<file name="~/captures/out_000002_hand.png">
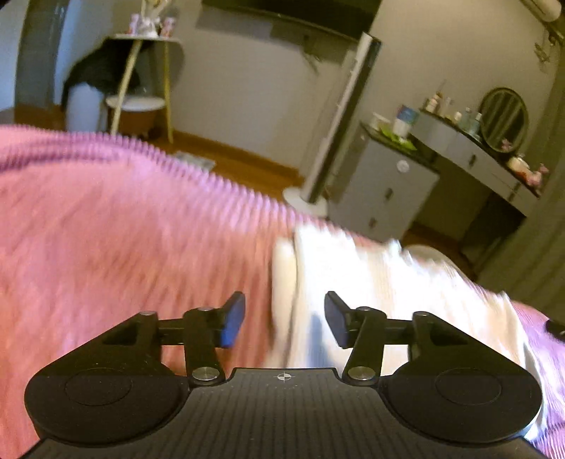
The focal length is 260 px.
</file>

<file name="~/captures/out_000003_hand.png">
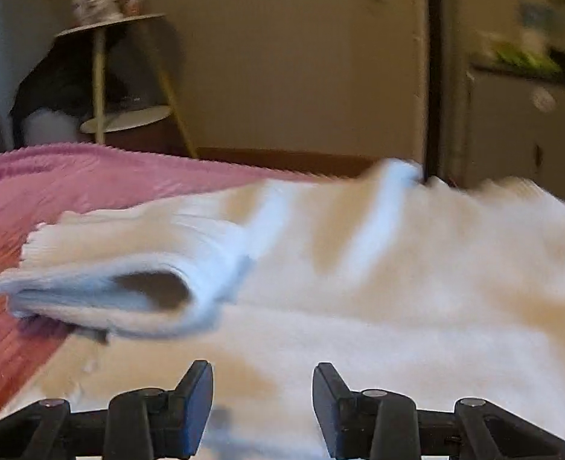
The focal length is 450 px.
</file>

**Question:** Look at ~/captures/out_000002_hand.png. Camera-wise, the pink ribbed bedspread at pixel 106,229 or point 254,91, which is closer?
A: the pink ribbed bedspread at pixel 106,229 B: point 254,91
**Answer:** A: the pink ribbed bedspread at pixel 106,229

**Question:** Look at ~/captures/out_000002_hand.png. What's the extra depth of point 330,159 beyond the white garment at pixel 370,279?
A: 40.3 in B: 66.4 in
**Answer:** A: 40.3 in

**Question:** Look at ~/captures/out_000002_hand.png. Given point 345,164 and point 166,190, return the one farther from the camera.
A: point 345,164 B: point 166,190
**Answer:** A: point 345,164

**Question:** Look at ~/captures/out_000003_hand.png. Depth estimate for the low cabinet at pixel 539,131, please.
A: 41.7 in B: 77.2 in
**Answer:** A: 41.7 in

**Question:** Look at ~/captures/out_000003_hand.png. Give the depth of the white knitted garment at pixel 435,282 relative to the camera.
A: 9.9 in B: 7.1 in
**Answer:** A: 9.9 in

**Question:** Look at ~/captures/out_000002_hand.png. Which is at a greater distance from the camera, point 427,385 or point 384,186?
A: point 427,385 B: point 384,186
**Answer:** B: point 384,186

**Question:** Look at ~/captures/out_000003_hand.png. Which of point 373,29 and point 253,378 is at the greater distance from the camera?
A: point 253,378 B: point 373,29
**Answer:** B: point 373,29

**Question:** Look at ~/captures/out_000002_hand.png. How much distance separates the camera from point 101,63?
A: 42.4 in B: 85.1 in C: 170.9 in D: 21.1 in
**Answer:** A: 42.4 in

